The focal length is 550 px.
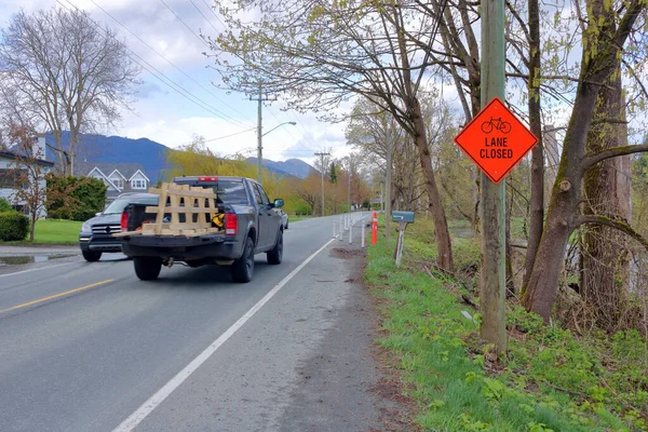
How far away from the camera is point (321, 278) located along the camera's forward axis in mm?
12242

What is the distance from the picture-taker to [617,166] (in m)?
11.0

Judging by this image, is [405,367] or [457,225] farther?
[457,225]

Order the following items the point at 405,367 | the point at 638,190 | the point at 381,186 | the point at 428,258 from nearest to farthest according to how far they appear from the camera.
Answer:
the point at 405,367 < the point at 638,190 < the point at 428,258 < the point at 381,186

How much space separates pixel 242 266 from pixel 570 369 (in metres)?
6.05

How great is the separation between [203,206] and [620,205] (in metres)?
8.20

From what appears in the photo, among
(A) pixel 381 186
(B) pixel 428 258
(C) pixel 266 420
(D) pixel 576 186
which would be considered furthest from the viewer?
(A) pixel 381 186

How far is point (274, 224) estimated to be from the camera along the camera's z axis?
1381 cm

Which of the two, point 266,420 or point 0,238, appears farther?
point 0,238

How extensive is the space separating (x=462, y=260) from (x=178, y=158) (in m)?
38.0

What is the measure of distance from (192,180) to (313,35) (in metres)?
4.00

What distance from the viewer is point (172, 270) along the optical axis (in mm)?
12820

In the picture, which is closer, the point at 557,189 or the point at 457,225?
the point at 557,189

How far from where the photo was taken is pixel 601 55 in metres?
8.80

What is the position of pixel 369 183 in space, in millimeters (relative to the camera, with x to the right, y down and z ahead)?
(6181, -4436, 73625)

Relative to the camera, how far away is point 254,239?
37.4 feet

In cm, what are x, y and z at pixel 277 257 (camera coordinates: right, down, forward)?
(-123, 109, 1432)

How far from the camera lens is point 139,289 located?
32.9 ft

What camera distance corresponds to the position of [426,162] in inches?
600

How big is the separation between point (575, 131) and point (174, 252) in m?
7.39

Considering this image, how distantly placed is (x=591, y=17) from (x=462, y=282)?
9.16 m

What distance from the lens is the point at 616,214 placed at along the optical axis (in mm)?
10414

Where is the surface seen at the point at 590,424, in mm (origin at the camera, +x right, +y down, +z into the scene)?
(2568, 2016, 5273)
